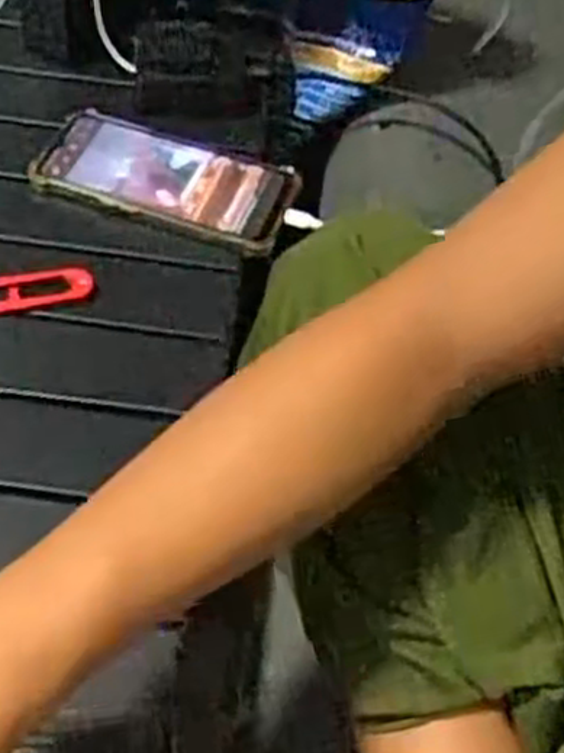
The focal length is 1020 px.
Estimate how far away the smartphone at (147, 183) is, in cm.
68.1
